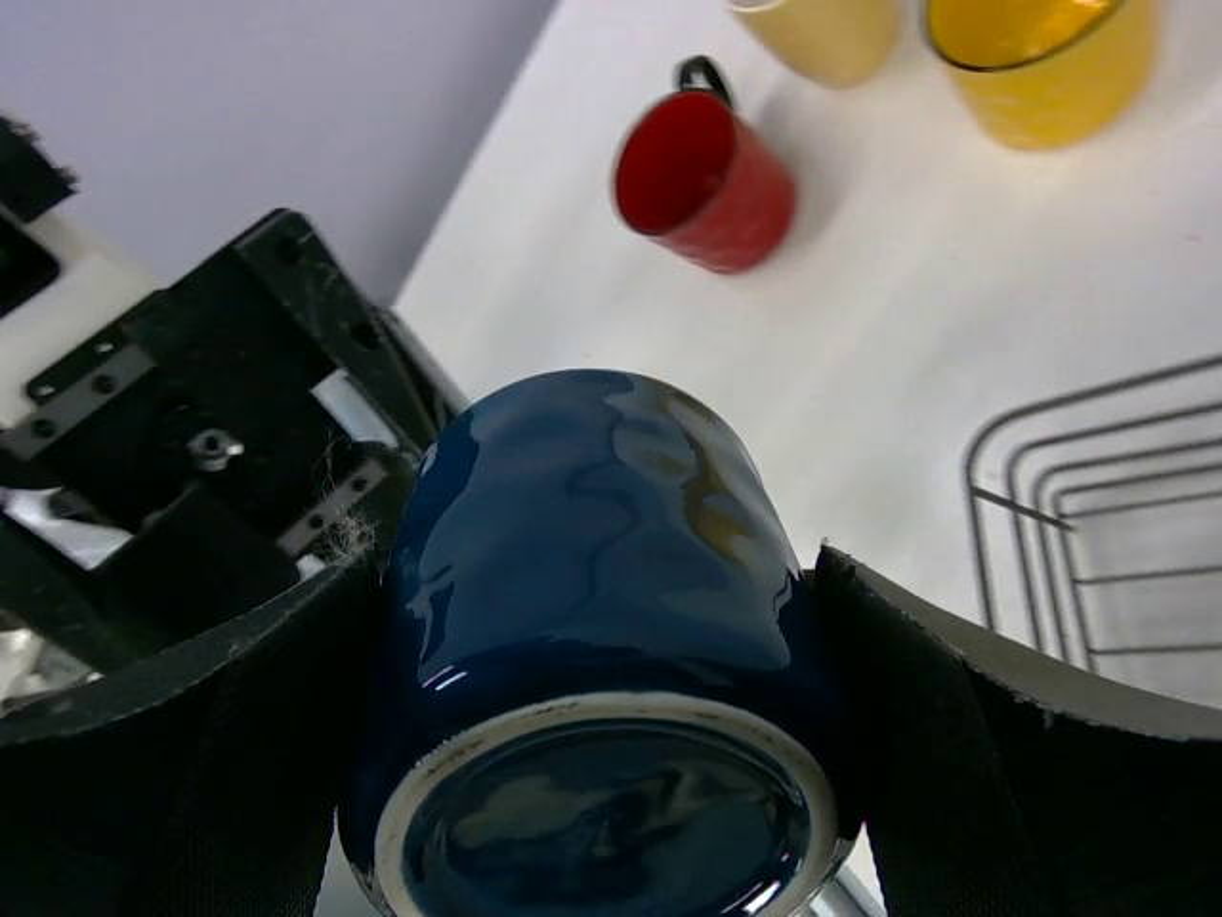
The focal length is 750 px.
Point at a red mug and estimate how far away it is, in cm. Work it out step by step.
Location: (739, 214)
Edge pixels: (640, 121), (786, 230)
Apparent span = √((786 - 640)² + (230 - 121)²) = 182 px
True span ≈ 11.1 cm
Depth = focal length × true span / apparent span = 750 × 11.1 / 182 = 45.7 cm
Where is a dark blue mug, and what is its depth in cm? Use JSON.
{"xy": [608, 726], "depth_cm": 9.4}
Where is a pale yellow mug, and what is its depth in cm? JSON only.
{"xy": [833, 42], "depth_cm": 41.4}
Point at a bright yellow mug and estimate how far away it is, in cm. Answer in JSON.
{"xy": [1045, 71], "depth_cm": 31.9}
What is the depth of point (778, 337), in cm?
46.8
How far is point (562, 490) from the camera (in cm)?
12.3
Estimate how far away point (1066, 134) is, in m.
0.368
